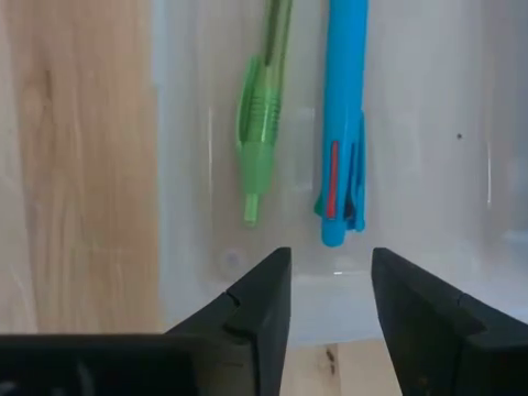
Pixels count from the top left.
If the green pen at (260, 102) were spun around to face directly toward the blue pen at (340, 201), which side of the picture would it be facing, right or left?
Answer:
right
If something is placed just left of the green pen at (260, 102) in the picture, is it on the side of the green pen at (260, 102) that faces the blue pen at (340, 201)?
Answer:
no
